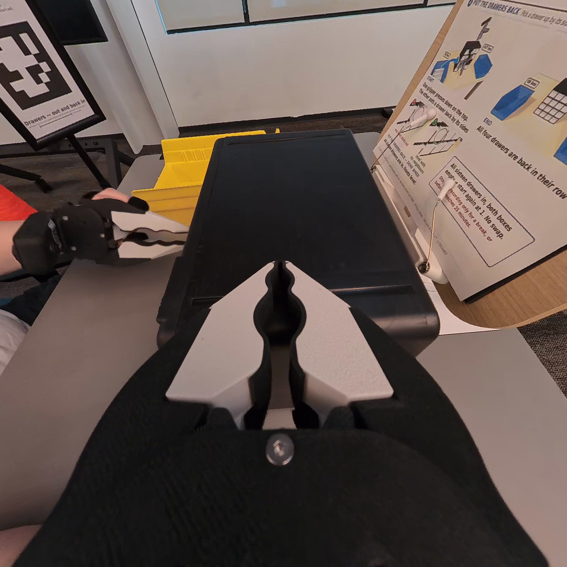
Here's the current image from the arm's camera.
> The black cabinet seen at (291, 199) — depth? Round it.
About 20 cm
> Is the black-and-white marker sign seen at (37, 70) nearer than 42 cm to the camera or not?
No
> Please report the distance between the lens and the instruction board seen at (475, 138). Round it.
About 23 cm
